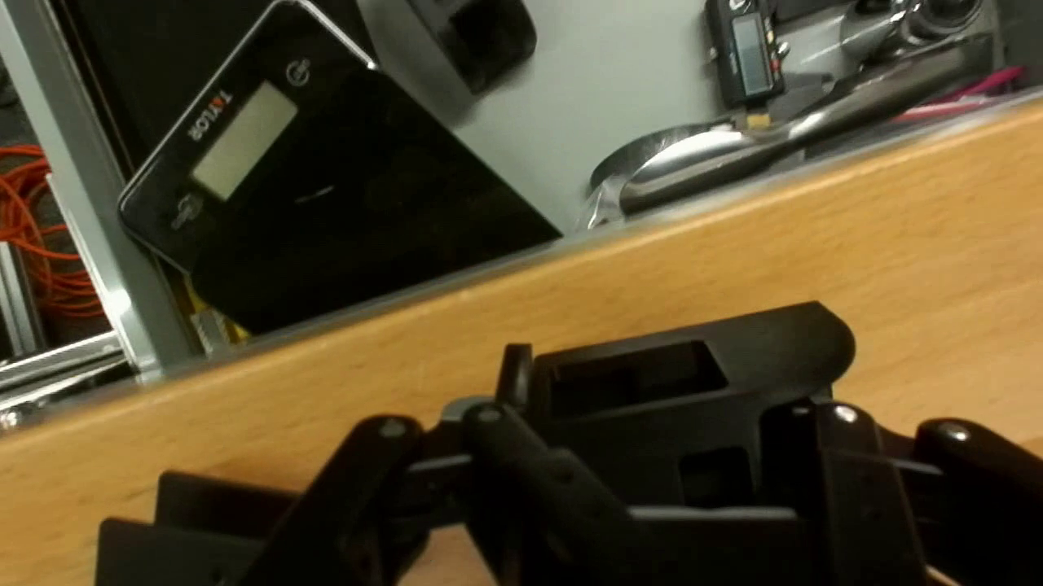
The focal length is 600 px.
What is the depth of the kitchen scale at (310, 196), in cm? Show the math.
Real span ≈ 14.8 cm
Opposite edges: (233, 319), (424, 110)
Span in the image = sqrt((424 - 233)^2 + (319 - 110)^2) = 283 px
Distance from the camera = focal length * real span / span in the image = 600 * 14.8 / 283 = 31.4 cm
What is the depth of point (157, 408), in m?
0.210
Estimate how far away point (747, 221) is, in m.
0.205
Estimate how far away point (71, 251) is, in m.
1.087
